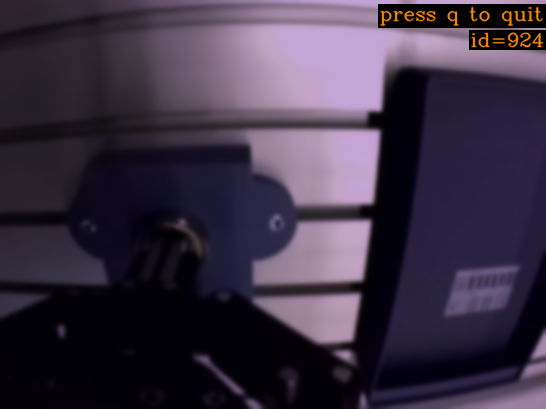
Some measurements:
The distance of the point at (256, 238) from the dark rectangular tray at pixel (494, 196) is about 13.5 cm.
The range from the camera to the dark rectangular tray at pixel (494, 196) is 21.2 cm.
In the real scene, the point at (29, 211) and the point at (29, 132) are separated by 4.7 cm, point to point.
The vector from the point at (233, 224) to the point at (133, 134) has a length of 6.5 cm.
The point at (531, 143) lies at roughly 19.8 cm from the camera.
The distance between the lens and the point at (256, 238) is 20.8 cm.
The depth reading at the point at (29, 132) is 19.0 cm.
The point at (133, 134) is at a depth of 19.1 cm.
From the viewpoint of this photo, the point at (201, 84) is 18.2 cm away.
